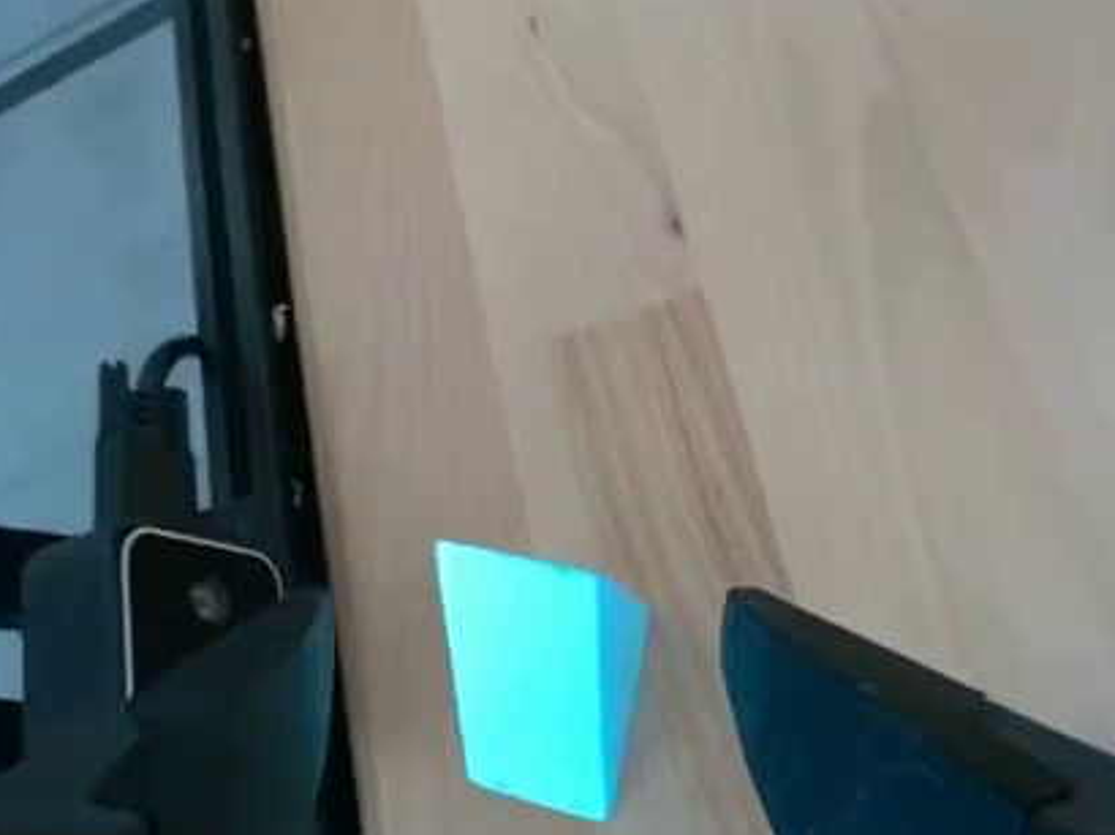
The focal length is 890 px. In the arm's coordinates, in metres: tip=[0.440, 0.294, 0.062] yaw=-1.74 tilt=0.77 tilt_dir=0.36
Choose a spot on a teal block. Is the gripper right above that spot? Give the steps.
Teal block: pixel (539, 678)
Going straight down, the gripper lands at: (675, 670)
Gap right in the picture ~ -0.019 m
Gap up in the picture ~ -0.003 m
Picture right, in the arm's axes = (cos(yaw), sin(yaw)) = (cos(-1.74), sin(-1.74)) = (-0.168, -0.986)
Picture up, in the arm's axes = (-sin(yaw), cos(yaw)) = (0.986, -0.168)
Move = gap right * picture right + gap up * picture up = -0.019 * (-0.168, -0.986) + (-0.003) * (0.986, -0.168) = (0.000, 0.019) m
Target = tip + move = (0.440, 0.294) + (0.000, 0.019) = (0.440, 0.313) m
Distance to move = sqrt(0.000**2 + 0.019**2) = 0.019 m
Lined up (within 0.02 m)? 0.019 < 0.02, so yes
